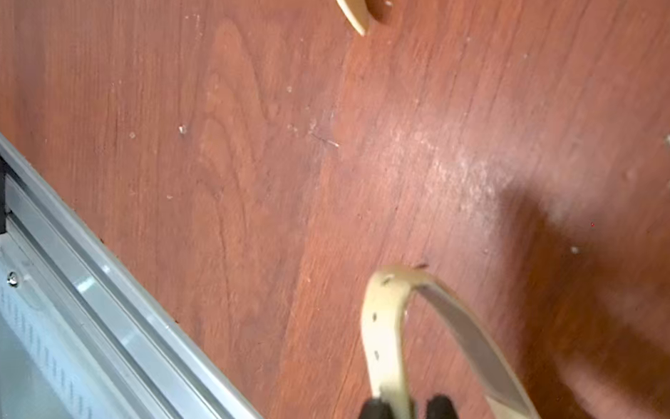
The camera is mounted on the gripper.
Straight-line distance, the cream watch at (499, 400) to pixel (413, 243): 43 mm.
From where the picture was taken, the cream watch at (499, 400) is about 112 mm away.
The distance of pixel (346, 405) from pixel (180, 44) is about 134 mm.
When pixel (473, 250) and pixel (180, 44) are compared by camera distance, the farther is pixel (180, 44).
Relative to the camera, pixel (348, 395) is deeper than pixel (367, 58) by 39 mm.
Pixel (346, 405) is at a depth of 170 mm.
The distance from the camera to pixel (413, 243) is 134 mm.
